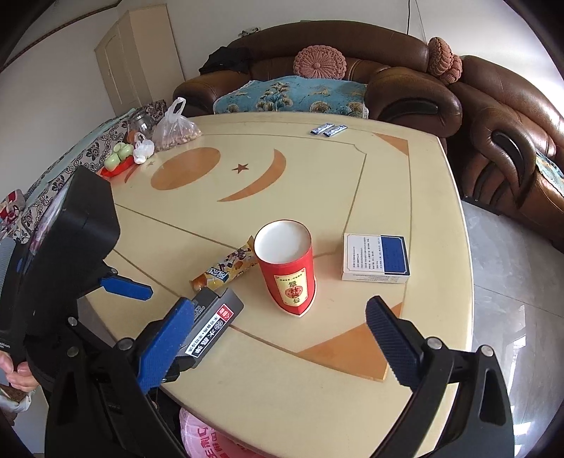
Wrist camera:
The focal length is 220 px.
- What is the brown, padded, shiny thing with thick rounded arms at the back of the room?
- It is a leather sofa.
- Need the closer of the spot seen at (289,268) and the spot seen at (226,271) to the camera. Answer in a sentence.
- In the comparison between the spot seen at (289,268) and the spot seen at (226,271), the closer to the camera is the spot seen at (289,268).
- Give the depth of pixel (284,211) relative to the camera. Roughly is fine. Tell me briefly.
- Pixel (284,211) lies at roughly 342 mm from the camera.
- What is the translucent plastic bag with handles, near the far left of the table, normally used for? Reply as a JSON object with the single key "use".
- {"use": "carrying items"}
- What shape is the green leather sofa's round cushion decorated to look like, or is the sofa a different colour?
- The sofa is brown, not green.
